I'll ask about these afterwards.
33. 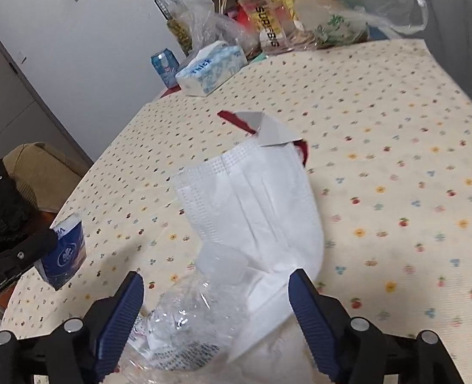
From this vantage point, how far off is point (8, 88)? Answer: 1137 mm
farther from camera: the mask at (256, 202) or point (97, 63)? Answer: Point (97, 63)
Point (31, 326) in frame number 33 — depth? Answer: 246 mm
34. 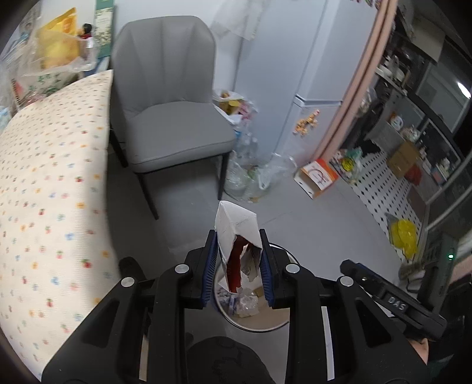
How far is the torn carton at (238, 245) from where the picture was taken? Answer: 91 mm
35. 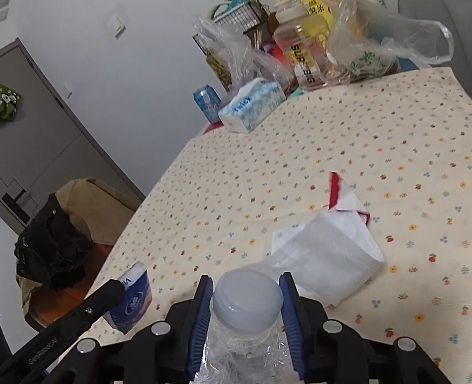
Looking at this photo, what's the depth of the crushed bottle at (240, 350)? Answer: 116 mm
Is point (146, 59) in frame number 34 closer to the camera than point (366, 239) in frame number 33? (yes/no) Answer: No
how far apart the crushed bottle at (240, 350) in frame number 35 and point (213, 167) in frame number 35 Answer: 417 mm
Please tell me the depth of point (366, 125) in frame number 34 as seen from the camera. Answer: 1309 mm
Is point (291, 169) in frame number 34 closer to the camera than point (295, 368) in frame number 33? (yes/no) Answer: No
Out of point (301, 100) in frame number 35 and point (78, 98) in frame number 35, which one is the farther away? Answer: Point (78, 98) in frame number 35
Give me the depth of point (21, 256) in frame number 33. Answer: 139 mm
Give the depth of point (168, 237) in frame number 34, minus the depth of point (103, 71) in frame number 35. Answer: -369 mm
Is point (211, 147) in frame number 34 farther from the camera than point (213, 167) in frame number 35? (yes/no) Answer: Yes
